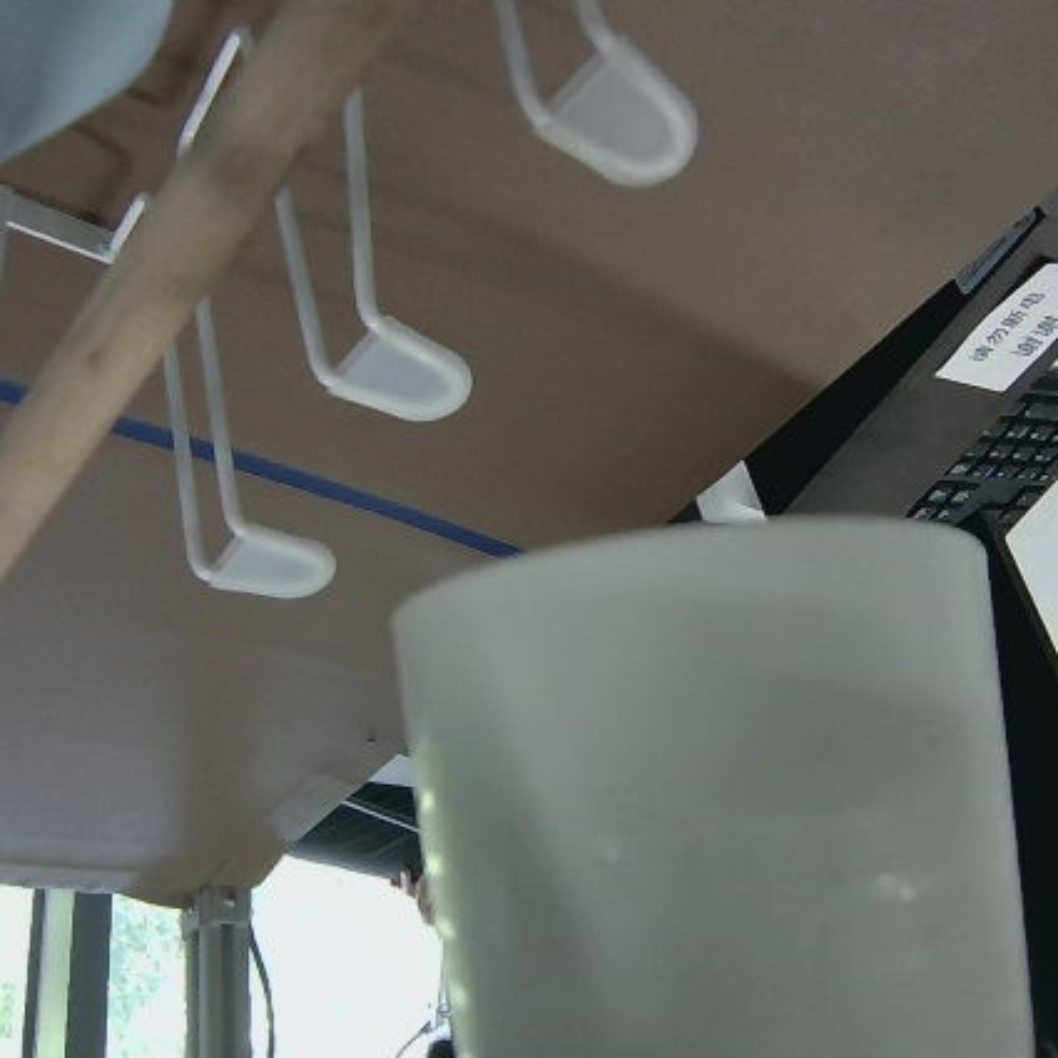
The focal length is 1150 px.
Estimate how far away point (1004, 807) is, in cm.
10.6
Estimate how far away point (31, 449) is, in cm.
18.8
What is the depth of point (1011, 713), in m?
0.502
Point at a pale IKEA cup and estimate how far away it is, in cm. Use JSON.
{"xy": [713, 760], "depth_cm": 8.8}
